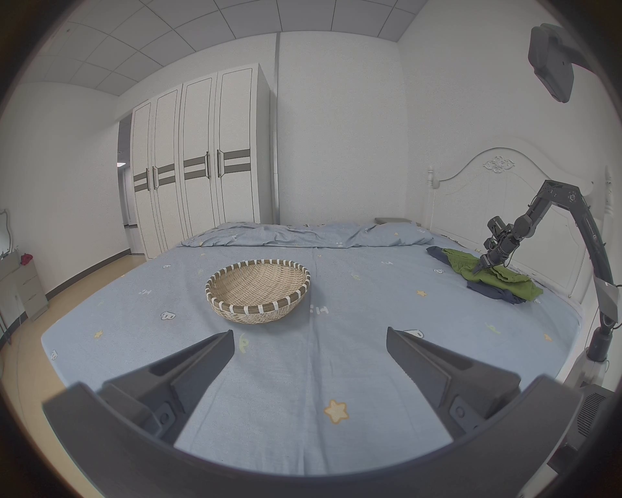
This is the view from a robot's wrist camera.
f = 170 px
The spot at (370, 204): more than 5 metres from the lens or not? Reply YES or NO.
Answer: NO
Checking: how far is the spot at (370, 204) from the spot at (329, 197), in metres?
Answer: 0.489
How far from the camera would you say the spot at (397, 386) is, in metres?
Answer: 0.209
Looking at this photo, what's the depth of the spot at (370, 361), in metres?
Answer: 0.265
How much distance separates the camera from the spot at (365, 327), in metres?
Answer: 0.347
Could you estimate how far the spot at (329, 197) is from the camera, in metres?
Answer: 1.853
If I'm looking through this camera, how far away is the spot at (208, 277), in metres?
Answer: 0.565
